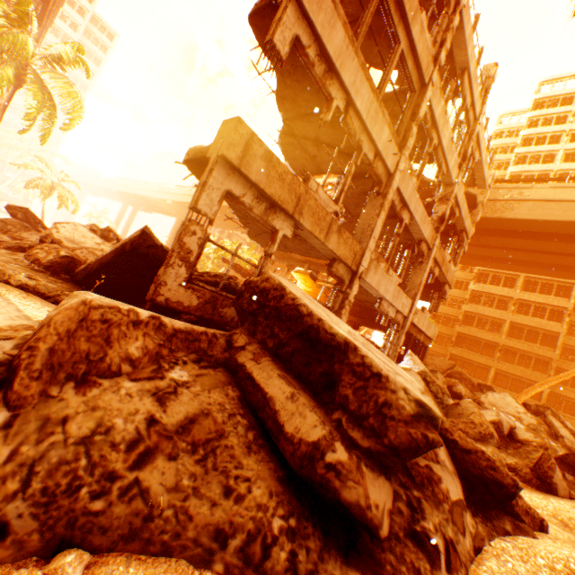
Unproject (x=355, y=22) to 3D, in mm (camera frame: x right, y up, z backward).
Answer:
(1846, 7201, -7824)

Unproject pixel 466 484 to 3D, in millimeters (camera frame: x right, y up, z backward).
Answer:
(2268, -2496, -3639)

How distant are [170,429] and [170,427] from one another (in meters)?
0.01

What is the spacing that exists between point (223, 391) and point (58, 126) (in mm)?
80558

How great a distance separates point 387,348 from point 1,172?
6569cm

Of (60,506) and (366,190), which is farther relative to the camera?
(366,190)

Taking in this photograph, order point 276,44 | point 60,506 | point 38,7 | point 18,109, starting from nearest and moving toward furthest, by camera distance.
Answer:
point 60,506 → point 276,44 → point 38,7 → point 18,109

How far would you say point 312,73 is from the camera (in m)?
5.45

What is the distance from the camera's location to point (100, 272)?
623 cm

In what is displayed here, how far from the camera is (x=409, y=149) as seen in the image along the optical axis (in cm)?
845

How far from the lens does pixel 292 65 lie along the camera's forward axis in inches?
249

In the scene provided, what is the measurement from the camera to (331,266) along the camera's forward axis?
23.7 ft

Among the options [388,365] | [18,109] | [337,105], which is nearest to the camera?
[388,365]

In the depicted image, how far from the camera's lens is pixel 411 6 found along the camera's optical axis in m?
7.07

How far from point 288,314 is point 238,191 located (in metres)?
2.34

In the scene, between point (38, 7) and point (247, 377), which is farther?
point (38, 7)

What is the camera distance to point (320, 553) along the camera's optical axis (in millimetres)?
2184

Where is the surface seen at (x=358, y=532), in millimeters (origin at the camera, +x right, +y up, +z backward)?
(611, -2094, -2459)

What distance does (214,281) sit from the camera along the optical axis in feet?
18.4

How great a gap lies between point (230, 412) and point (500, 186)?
29619 mm

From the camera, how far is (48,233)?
783cm

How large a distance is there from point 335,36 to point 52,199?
261ft

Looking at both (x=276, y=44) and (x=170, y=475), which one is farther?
(x=276, y=44)
